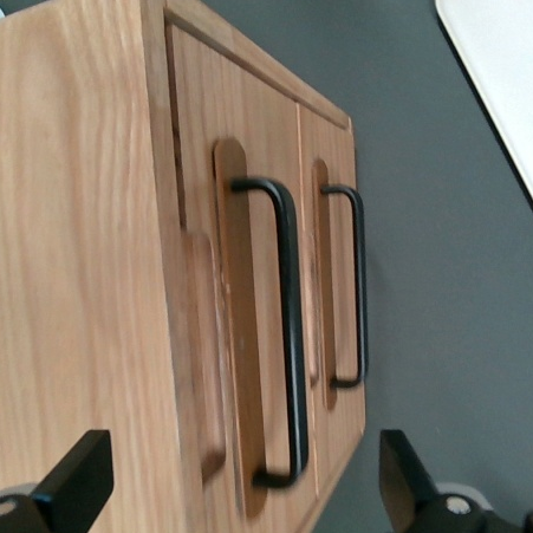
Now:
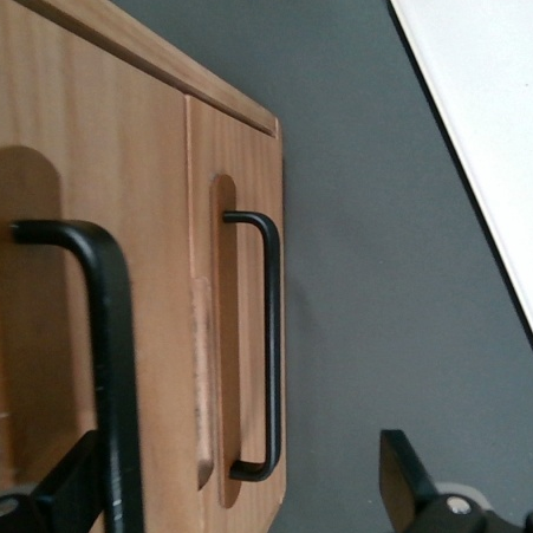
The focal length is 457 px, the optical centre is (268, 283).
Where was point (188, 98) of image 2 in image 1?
[297, 105]
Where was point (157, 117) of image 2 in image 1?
[282, 119]
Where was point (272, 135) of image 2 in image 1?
[346, 130]
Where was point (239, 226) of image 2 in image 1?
[330, 197]
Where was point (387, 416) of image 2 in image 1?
[449, 357]
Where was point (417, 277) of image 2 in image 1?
[471, 238]
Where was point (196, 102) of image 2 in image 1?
[302, 107]
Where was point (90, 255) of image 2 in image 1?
[278, 194]
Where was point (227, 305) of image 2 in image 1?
[324, 256]
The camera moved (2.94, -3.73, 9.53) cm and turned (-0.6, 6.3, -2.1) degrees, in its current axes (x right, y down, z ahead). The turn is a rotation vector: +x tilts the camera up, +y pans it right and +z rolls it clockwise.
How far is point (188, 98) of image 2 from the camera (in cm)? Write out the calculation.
Match in image 1: (297, 105)
Lens distortion: small
Corrected for the turn = (297, 105) rotated by (0.6, -6.3, 2.1) degrees = (253, 100)
Disparity in x = 253 - 188 = 65 px
Pixels from centre = 253 - 268 = -15 px
Depth = (focal length × move right - pixels from centre × move ahead) / disparity = (457 × 2.94 - (-15) × 9.53) / 65 = (1343.58 - (-142.95)) / 65 = 1486.53 / 65 = 22.9 cm
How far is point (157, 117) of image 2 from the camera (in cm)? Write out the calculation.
Match in image 1: (282, 119)
Lens distortion: small
Corrected for the turn = (282, 119) rotated by (0.6, -6.3, 2.1) degrees = (238, 113)
Disparity in x = 238 - 157 = 81 px
Pixels from centre = 238 - 268 = -30 px
Depth = (focal length × move right - pixels from centre × move ahead) / disparity = (457 × 2.94 - (-30) × 9.53) / 81 = (1343.58 - (-285.9)) / 81 = 1629.48 / 81 = 20.1 cm
